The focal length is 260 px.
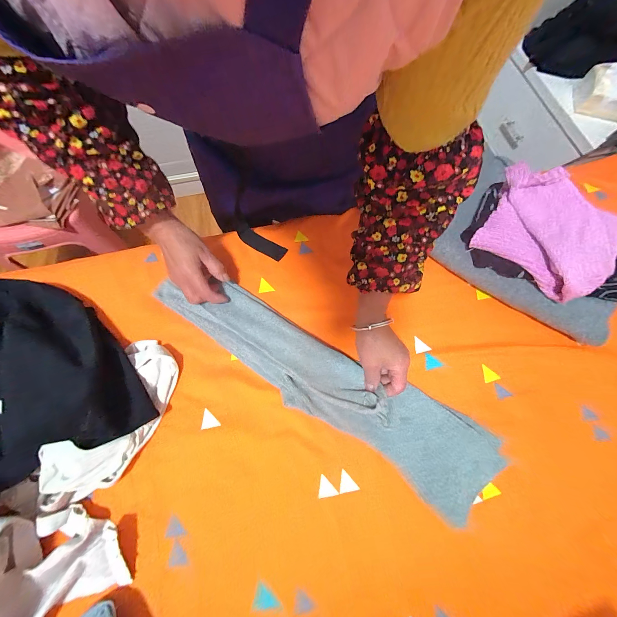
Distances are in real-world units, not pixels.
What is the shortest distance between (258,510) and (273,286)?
0.317 meters

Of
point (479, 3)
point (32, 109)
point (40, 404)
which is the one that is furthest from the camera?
point (40, 404)

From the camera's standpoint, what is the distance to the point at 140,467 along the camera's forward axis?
353 mm

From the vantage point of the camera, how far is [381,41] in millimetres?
127

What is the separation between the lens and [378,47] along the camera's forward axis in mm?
130

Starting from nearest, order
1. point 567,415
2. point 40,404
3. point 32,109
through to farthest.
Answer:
point 32,109
point 40,404
point 567,415

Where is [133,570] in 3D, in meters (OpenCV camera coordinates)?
(-0.210, 0.314, 0.311)

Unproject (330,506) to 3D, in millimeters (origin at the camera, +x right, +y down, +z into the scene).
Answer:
(30, 264, 347)

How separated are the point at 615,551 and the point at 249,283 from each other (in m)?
0.638

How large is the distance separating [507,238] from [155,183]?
505 millimetres

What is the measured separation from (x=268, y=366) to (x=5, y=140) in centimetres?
105.4

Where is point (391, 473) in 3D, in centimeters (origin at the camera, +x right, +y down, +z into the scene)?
(11.1, 22.2, 34.9)

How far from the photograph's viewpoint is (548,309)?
1.331 ft

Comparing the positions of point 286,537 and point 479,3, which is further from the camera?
point 286,537

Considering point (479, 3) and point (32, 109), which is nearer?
point (479, 3)

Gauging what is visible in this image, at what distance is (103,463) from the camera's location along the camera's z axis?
0.321 m

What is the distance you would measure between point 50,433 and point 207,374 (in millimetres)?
174

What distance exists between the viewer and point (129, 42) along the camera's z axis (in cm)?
14.7

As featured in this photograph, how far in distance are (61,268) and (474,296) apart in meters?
0.702

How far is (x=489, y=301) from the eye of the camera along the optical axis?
453 mm

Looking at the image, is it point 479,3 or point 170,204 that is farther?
point 170,204

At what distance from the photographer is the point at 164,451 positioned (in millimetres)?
360

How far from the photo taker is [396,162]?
25.6 centimetres
